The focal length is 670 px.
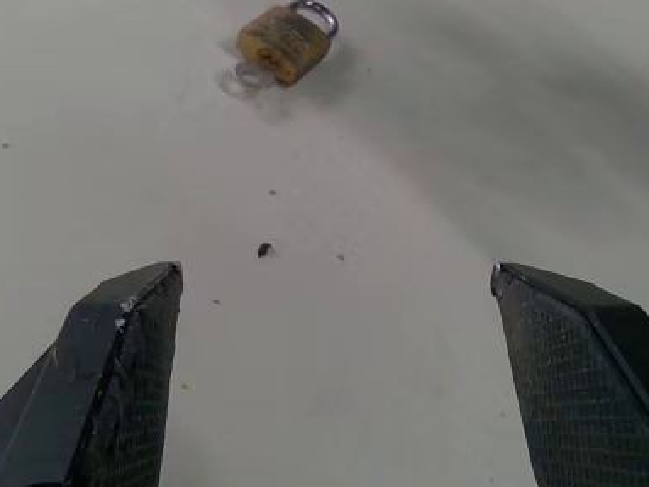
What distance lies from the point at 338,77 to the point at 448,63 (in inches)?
2.14

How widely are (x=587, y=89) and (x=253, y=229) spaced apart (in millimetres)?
183

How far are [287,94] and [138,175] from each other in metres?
0.064

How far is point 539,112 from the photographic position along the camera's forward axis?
0.269 m

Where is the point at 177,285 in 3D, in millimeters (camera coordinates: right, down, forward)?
(-24, 7, 106)

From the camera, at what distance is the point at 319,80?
0.228m

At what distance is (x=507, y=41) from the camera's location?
0.290 meters

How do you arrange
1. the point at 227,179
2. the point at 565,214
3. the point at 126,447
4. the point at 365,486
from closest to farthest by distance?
1. the point at 126,447
2. the point at 365,486
3. the point at 227,179
4. the point at 565,214

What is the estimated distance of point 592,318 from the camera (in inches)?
3.11

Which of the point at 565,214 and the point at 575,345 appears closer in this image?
the point at 575,345

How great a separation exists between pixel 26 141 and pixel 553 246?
0.167m

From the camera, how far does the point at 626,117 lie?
293mm

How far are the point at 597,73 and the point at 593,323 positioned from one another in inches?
10.13

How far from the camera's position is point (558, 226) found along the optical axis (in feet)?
0.770

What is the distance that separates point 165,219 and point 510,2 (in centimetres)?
21.6

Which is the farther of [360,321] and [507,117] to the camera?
[507,117]

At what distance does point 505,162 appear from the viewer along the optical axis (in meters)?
0.243

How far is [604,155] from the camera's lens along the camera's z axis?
0.270m

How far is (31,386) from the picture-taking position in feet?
0.218

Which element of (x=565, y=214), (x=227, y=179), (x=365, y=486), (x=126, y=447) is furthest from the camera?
(x=565, y=214)

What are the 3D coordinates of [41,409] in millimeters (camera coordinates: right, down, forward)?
(-28, 16, 63)

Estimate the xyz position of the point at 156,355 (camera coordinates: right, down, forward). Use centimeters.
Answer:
(-2.2, 1.5, 8.5)

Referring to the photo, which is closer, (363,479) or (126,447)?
(126,447)
